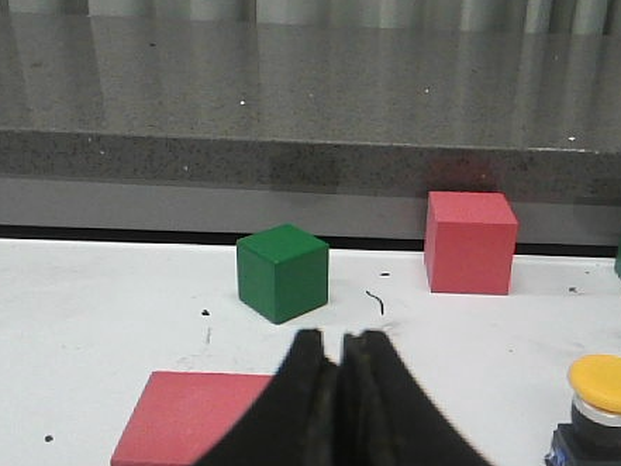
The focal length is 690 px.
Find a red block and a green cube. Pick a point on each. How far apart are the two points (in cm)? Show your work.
Red block: at (471, 225), depth ≈ 50.4 cm
Green cube: at (283, 261), depth ≈ 46.6 cm
Gap in the image plane ≈ 13.5 cm
Depth gap = 50.4 − 46.6 = 3.8 cm
Straight-line distance = √(gap in the image plane² + depth gap²) = √(13.5² + 3.8²) = 14.0 cm
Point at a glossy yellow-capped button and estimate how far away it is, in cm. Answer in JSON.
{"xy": [611, 383], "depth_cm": 30.9}
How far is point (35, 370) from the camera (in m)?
0.426
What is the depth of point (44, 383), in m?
0.414
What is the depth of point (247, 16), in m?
1.164
